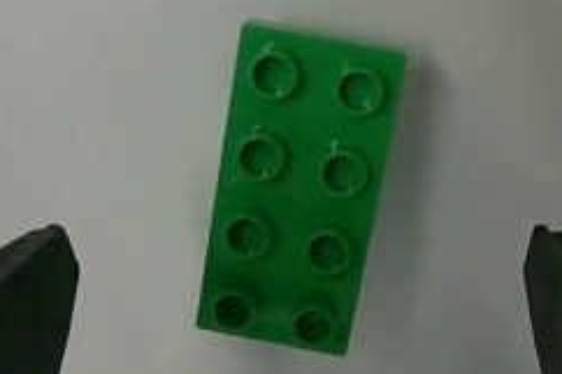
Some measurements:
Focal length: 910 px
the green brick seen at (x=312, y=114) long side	2.4 inches
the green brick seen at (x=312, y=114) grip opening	1.2 inches
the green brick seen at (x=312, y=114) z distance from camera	6.8 inches
